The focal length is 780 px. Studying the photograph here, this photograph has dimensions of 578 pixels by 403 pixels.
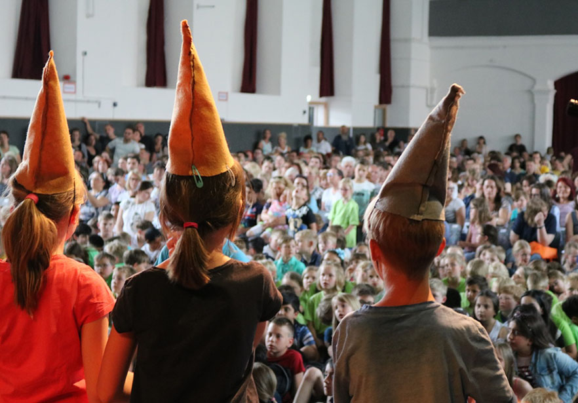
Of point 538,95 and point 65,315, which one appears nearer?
point 65,315

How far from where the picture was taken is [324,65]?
717 inches

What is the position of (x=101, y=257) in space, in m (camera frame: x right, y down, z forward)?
(-1.34, 0.40, 5.57)

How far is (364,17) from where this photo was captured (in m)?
18.4

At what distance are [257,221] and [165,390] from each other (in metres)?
6.38

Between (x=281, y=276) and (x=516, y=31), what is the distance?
15.0m

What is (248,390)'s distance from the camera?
68.9 inches

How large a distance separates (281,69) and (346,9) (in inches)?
105

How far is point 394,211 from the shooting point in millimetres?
1611

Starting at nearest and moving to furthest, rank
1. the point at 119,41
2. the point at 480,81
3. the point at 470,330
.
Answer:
the point at 470,330 < the point at 119,41 < the point at 480,81

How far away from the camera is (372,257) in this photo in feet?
5.47

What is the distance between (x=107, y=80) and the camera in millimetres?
13414

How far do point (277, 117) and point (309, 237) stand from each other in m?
10.4

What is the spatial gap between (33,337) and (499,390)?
3.49ft

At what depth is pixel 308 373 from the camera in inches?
161

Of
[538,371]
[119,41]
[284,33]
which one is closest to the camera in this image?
[538,371]

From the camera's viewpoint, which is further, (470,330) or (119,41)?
(119,41)

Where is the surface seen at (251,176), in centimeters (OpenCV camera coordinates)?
(-43, -28, 884)

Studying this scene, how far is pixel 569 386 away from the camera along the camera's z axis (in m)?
3.99

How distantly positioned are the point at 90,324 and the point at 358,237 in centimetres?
655

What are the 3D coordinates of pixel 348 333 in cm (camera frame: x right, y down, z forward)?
(12, 28, 163)

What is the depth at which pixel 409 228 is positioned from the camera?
160 cm

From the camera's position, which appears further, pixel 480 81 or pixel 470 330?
pixel 480 81
